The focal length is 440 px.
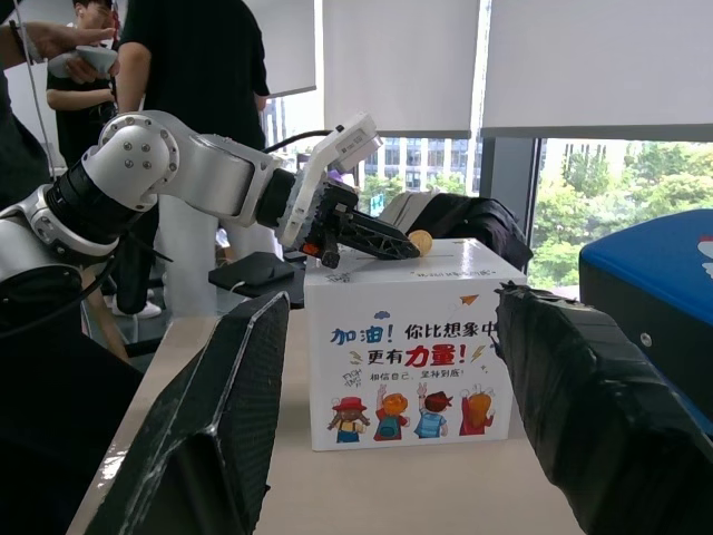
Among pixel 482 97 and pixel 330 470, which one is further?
pixel 482 97

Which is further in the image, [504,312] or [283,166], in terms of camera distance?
[283,166]

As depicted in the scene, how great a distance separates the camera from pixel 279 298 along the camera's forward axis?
0.098m

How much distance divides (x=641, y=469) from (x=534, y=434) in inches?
0.94

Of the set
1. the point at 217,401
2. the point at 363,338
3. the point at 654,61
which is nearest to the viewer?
the point at 217,401

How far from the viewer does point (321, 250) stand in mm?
336

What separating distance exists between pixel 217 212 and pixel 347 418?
0.621 ft

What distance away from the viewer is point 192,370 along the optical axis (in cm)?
7.0

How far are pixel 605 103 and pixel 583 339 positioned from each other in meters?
0.971

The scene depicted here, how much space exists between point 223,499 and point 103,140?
31.2 centimetres

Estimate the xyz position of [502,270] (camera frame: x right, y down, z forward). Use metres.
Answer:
(0.112, 0.001, 0.322)

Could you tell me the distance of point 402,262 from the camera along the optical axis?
1.135 feet

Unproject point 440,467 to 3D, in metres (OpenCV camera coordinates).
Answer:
(0.068, 0.152, 0.333)

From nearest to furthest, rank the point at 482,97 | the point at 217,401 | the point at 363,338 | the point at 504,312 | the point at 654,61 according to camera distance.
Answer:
the point at 217,401 → the point at 504,312 → the point at 363,338 → the point at 654,61 → the point at 482,97

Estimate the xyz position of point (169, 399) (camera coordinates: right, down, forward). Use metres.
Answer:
(-0.028, 0.020, 0.066)

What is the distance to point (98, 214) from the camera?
12.43 inches

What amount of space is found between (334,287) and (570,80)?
85.9 centimetres

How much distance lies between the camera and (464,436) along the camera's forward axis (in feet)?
1.136

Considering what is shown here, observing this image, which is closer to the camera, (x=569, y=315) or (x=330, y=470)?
(x=569, y=315)

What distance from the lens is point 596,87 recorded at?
860 millimetres

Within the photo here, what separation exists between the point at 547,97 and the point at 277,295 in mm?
1034

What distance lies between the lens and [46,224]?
1.027ft

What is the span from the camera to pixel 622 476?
0.198ft
